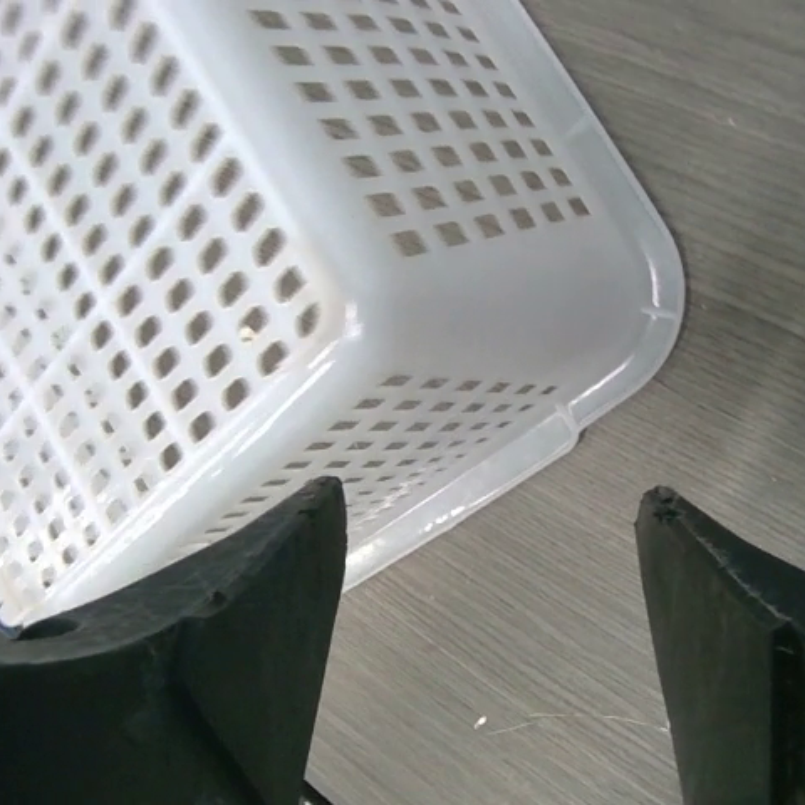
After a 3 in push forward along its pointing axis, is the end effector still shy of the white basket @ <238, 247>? Nope
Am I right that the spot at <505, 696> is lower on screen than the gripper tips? Yep
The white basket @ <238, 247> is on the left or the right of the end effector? left
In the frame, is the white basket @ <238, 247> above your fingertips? Yep
